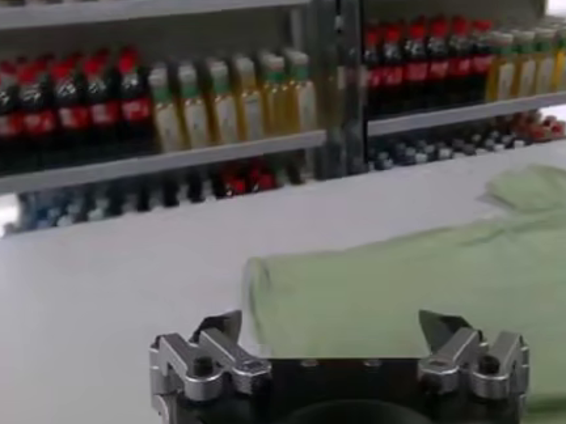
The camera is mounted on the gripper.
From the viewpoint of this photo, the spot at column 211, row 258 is 0.498 m away.
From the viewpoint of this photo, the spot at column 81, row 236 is 0.577 m away.
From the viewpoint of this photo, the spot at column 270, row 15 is 1.340 m away.
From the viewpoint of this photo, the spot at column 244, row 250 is 0.506 m away.
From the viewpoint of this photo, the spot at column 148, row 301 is 0.436 m away.
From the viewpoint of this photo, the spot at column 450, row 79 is 1.221 m away.
